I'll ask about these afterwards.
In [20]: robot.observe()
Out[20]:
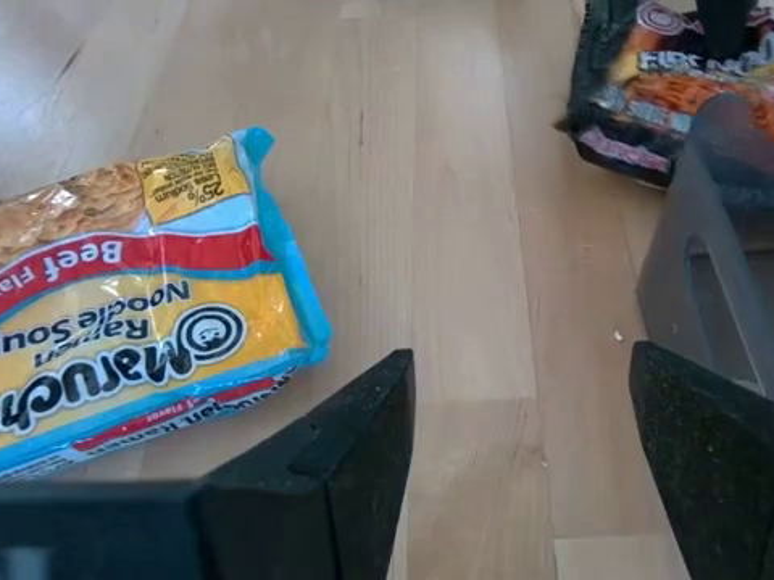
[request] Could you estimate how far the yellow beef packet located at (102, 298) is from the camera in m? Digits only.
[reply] 0.184
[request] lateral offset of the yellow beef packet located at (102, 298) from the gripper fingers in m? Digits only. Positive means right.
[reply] -0.137
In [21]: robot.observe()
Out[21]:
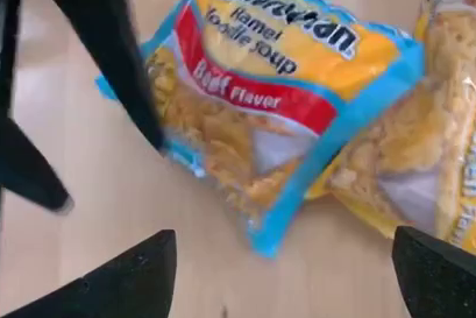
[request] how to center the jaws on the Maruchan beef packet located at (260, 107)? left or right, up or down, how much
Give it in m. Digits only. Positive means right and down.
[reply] -0.005, -0.027
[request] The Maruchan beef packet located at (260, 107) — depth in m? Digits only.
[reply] 0.182
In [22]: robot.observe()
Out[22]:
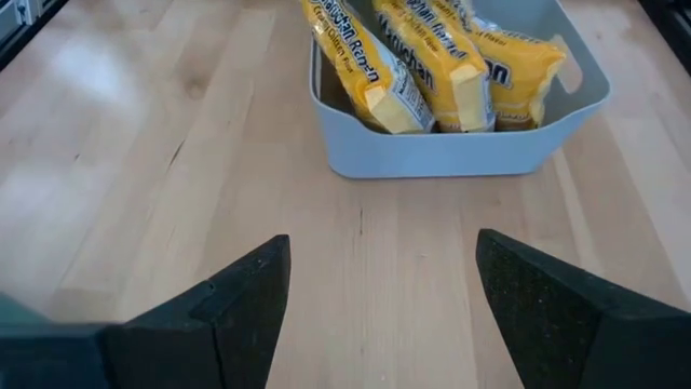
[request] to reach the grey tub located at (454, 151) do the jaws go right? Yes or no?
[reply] yes
